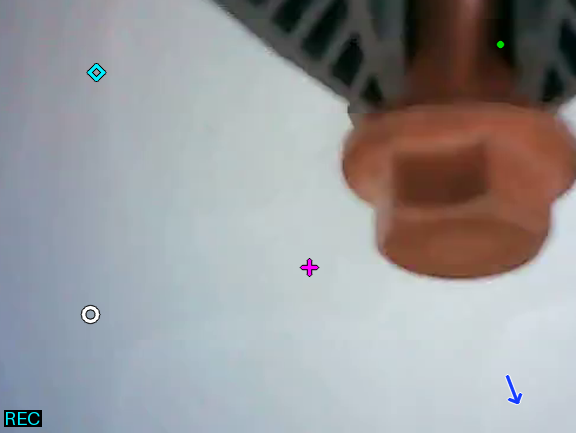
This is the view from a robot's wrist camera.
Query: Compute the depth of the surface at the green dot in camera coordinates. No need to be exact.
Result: 7 cm
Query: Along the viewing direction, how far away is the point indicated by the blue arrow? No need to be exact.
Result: 23 cm
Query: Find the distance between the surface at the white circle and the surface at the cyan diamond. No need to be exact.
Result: 10 cm
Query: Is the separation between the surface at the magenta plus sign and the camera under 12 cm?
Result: No
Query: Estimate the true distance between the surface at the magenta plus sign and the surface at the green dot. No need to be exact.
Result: 16 cm
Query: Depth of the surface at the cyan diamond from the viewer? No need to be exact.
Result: 21 cm
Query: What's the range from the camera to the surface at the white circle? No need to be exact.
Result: 24 cm
